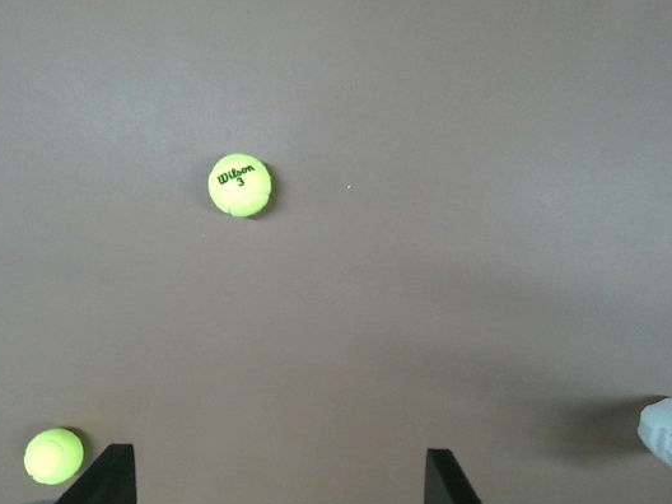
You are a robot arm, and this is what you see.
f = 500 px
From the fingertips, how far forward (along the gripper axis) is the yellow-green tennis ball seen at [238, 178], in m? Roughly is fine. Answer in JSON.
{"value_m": 0.37}
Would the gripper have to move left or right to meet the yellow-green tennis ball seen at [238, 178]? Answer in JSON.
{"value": "left"}
